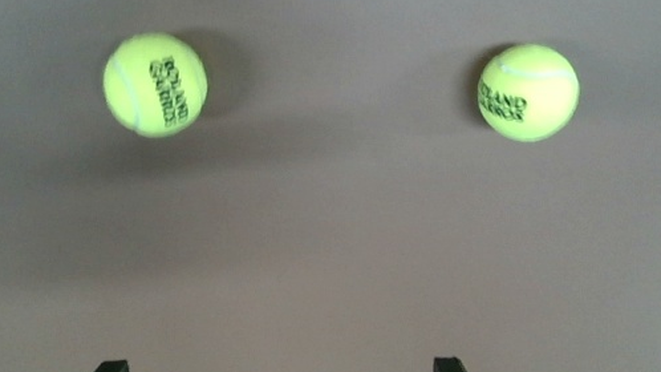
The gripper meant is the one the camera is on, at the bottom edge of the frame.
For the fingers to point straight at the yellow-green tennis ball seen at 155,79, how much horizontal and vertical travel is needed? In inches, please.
Left: 3.6 inches, up: 4.2 inches
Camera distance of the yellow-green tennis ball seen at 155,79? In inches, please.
13.2 inches
